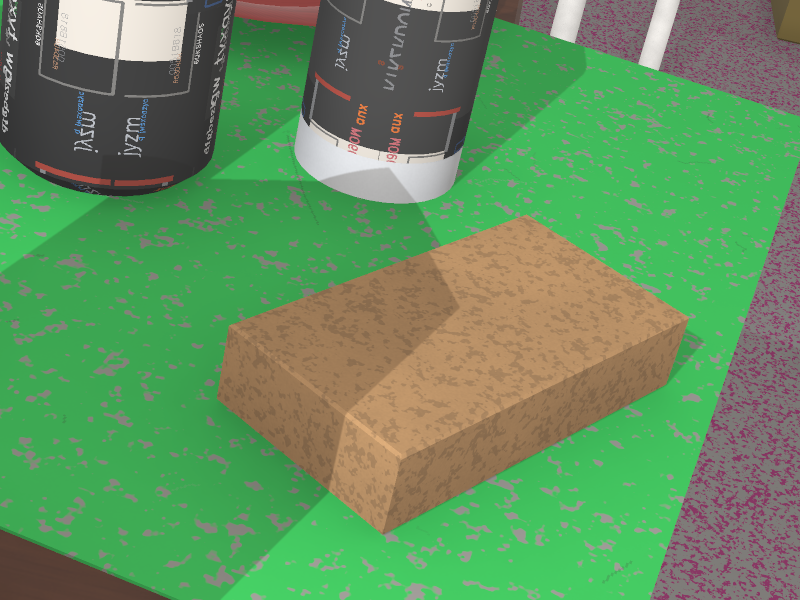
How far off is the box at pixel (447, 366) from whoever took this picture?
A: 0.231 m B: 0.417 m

B: 0.417 m

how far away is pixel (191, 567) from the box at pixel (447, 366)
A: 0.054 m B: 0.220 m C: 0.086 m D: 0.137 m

C: 0.086 m

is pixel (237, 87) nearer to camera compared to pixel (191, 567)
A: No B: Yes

A: No

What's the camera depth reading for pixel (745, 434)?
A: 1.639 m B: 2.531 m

A: 1.639 m

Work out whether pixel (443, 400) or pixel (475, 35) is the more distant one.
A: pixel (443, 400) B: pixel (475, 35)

B: pixel (475, 35)

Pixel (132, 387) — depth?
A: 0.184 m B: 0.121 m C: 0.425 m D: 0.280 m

C: 0.425 m

